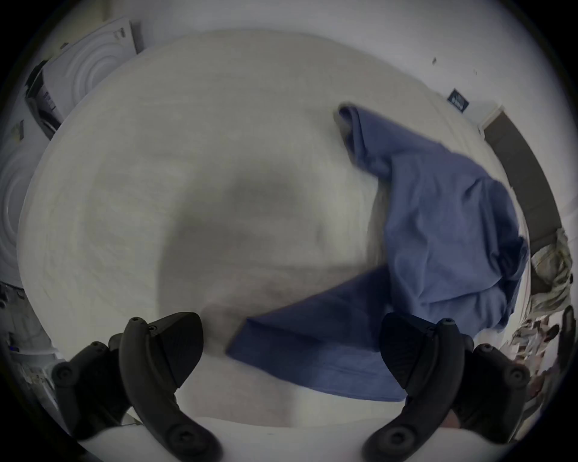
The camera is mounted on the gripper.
Taking depth into account, what's the distance between the point at (281, 95) and the point at (336, 108)? approx. 5.9 cm
Taking depth into account, what's the distance between the point at (373, 111) and the point at (280, 84)? approx. 11.5 cm
Taking depth into account, what's the distance between the point at (229, 127) and the point at (271, 169)? approx. 5.5 cm
Report the depth difference of the point at (281, 95) with respect to the point at (271, 169). approx. 2.3 cm
Checking: how far is the point at (336, 108) from my camera right now? approx. 14.6 cm
please estimate depth for the point at (229, 127) approx. 11.9 cm
